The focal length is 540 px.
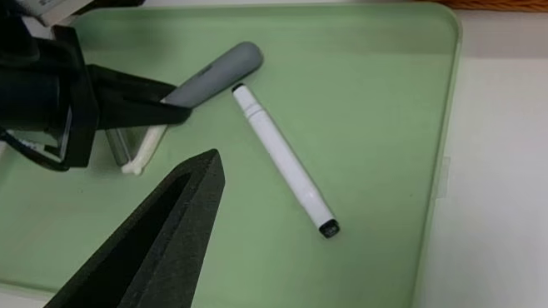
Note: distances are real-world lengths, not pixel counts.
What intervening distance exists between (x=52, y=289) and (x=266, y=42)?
25.5 centimetres

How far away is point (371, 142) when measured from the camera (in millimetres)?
387

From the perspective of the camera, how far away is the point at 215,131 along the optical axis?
0.451 m

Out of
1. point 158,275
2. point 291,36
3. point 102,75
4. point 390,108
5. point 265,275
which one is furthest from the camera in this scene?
point 291,36

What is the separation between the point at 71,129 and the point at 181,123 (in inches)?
3.62

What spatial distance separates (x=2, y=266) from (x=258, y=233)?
0.718ft

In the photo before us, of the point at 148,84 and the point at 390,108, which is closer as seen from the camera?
the point at 390,108

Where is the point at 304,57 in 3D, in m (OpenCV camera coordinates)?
(0.026, -0.079, 0.452)

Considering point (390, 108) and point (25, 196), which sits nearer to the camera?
point (390, 108)

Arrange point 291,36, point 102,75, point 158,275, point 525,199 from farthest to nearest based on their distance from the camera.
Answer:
point 291,36 → point 102,75 → point 525,199 → point 158,275

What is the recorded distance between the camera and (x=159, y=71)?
0.509 metres

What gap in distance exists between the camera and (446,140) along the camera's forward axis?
0.365 meters

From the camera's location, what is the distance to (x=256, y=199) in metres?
0.403

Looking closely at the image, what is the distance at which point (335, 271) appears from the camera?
1.151 feet

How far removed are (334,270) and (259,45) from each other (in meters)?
0.217

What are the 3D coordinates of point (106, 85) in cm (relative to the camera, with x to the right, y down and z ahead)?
(-11.9, -4.9, 42.8)

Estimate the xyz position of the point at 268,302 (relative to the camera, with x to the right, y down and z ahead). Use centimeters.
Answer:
(-0.3, 9.9, 36.0)

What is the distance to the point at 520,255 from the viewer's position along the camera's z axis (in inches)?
12.05

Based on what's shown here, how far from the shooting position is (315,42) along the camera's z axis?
1.495 ft

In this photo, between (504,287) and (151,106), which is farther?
(151,106)

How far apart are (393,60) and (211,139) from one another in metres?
0.157

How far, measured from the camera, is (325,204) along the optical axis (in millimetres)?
371

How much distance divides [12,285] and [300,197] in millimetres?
239
